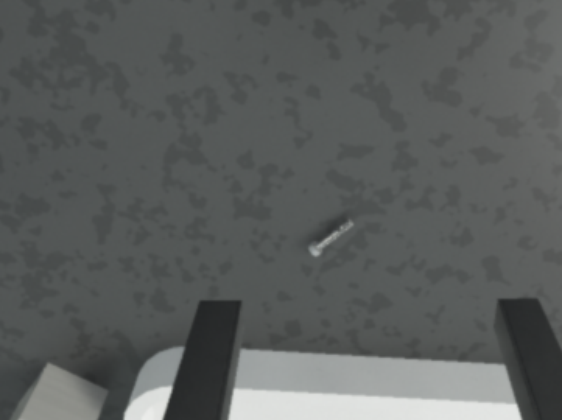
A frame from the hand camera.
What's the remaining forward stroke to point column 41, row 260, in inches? Estimated 3.7 inches.
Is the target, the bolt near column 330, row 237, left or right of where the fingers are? Left, as far as I can tell.
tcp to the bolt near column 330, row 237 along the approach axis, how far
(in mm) 89 millimeters ahead.
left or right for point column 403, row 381 I'm going with right.
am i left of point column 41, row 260 no
